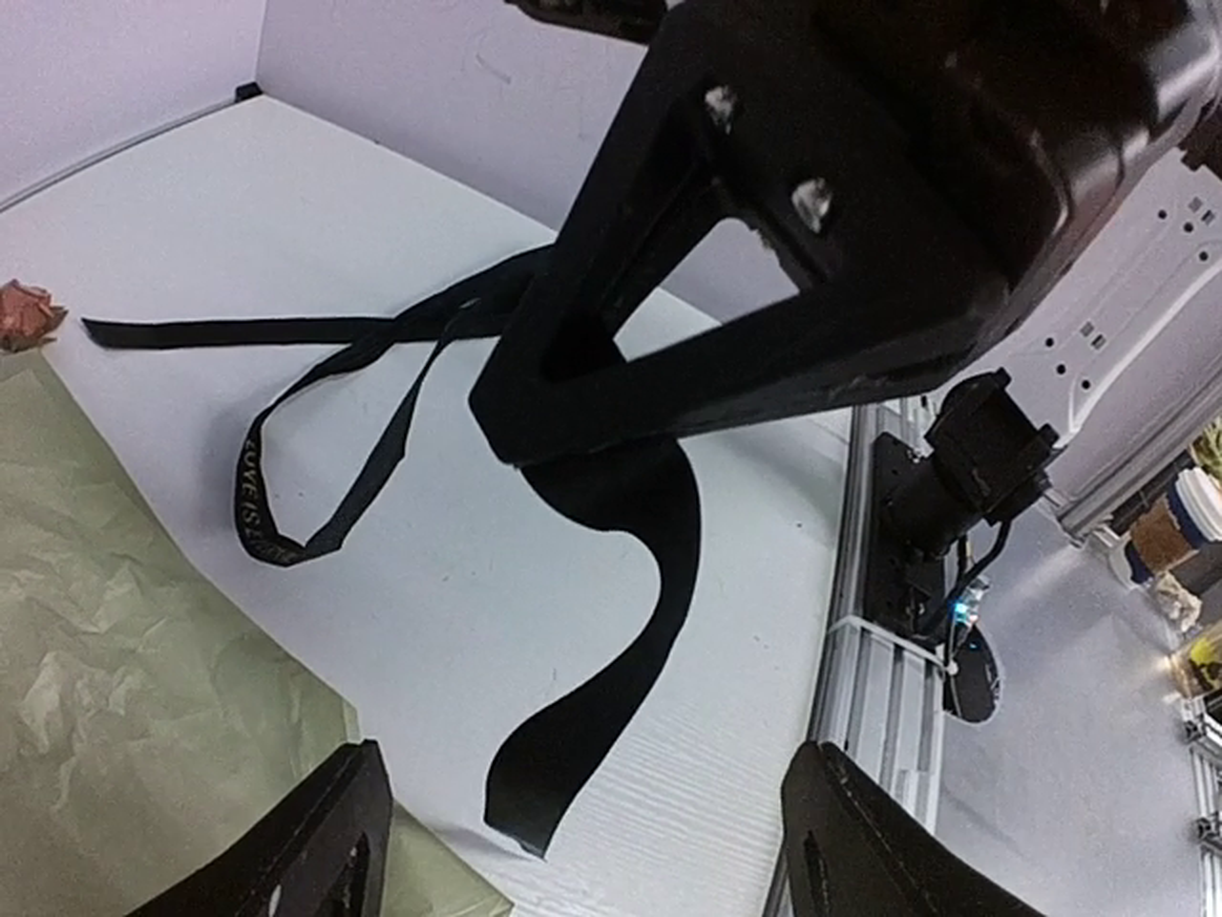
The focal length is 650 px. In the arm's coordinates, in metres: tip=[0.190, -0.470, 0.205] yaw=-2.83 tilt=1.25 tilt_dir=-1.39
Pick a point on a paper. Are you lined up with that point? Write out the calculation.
Paper: at (159, 725)
Where the gripper would land if lowered straight down: (429, 875)
Error right in the image ≈ -0.114 m
Error up in the image ≈ 0.030 m
Image right, in the arm's axes = (cos(yaw), sin(yaw)) = (cos(-2.83), sin(-2.83)) = (-0.952, -0.307)
Image up, in the arm's axes = (-sin(yaw), cos(yaw)) = (0.307, -0.952)
Move = error right · image right + error up · image up = -0.114 · (-0.952, -0.307) + 0.030 · (0.307, -0.952) = (0.118, 0.006) m
Target = tip + move = (0.190, -0.470) + (0.118, 0.006) = (0.308, -0.464) m
Length of the move = √(0.118² + 0.006²) = 0.118 m
Lined up (within 0.02 m)? 0.118 ≥ 0.02, so no
